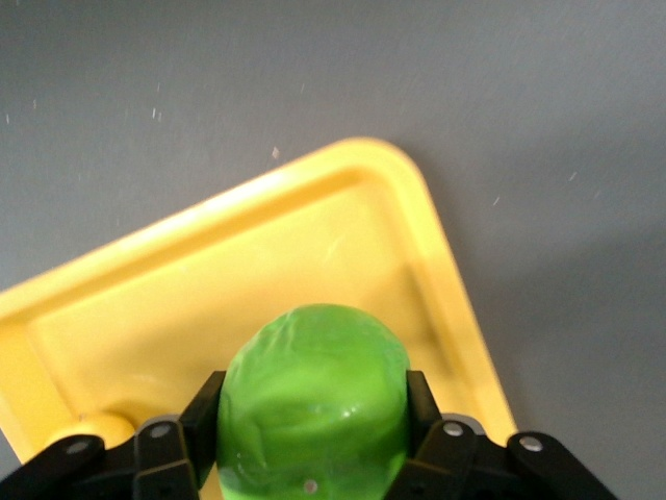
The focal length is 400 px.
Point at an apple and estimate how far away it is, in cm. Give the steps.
Pixel: (312, 400)
Endpoints: (219, 402), (408, 402)
Size in the image = 408 - 219 = 189 px
True size ≈ 6.4 cm
Distance = focal length * true size / size in the image = 400 * 6.4 / 189 = 13.5 cm
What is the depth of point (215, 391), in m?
0.140
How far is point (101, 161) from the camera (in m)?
0.256
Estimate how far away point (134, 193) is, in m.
0.258
